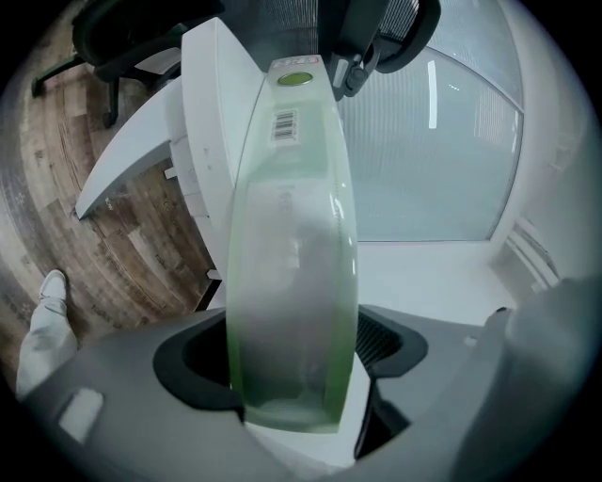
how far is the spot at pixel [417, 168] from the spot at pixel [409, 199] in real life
6.6 inches
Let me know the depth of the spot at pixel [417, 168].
21.1 inches
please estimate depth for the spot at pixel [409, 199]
25.0 inches
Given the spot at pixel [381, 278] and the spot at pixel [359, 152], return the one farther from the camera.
The spot at pixel [381, 278]
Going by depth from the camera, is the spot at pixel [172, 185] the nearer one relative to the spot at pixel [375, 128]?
No
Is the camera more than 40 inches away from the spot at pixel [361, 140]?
No
